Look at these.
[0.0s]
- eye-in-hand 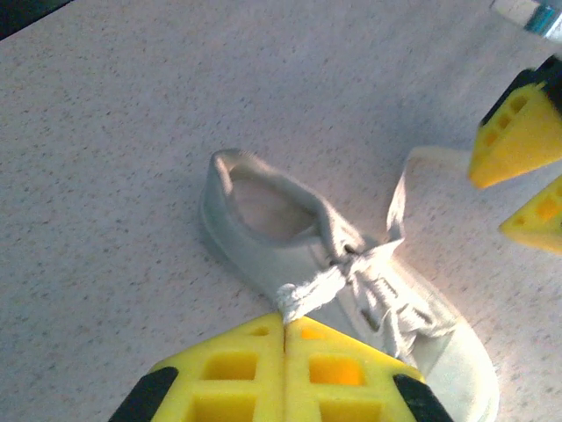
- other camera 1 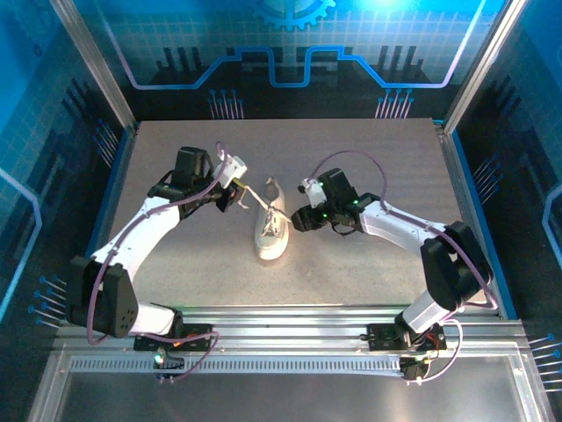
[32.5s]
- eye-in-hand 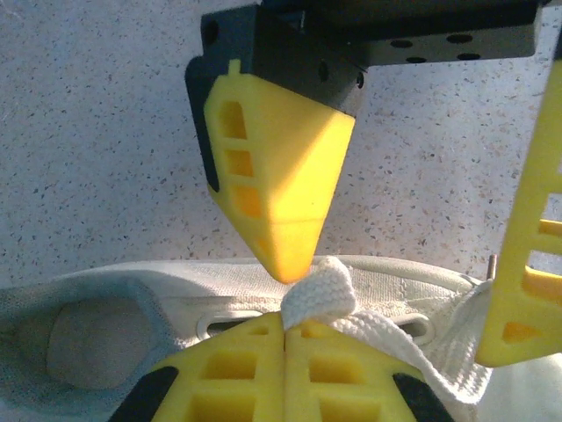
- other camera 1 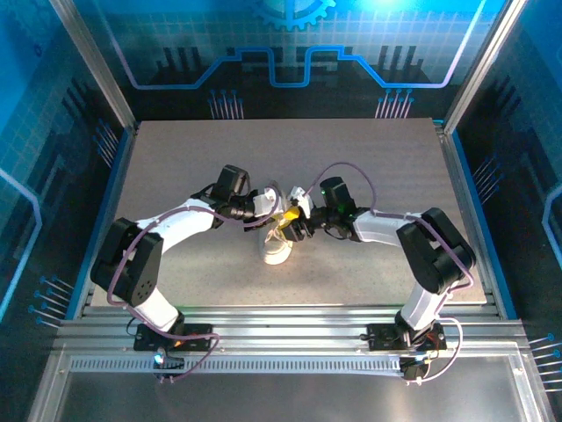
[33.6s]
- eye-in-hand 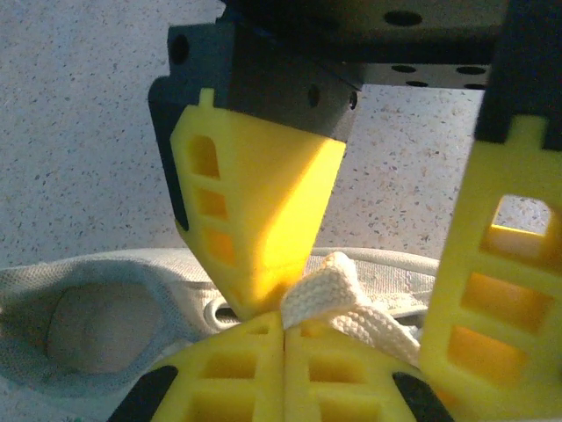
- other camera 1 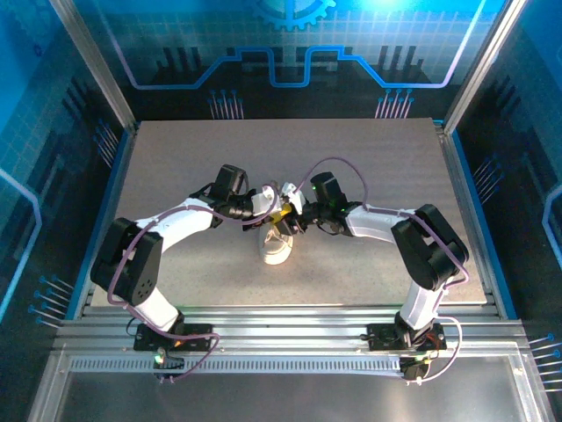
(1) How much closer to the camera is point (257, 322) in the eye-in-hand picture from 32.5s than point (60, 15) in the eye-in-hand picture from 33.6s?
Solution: 24.0 cm
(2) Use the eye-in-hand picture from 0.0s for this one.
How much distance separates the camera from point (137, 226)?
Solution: ~29.2 cm
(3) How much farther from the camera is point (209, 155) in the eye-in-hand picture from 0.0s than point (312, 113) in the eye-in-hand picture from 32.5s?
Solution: 22.2 cm
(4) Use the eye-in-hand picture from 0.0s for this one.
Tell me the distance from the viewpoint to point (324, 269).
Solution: ~20.5 cm
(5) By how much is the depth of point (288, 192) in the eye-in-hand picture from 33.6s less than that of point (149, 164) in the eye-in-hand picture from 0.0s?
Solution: 22.7 cm
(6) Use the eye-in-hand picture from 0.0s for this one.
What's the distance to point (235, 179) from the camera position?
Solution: ~22.6 cm
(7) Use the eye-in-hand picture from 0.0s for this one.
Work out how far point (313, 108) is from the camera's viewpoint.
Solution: ~35.4 cm
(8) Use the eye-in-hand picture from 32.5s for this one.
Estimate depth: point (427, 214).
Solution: ~19.0 cm
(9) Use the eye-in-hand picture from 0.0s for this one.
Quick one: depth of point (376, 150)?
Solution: ~33.5 cm
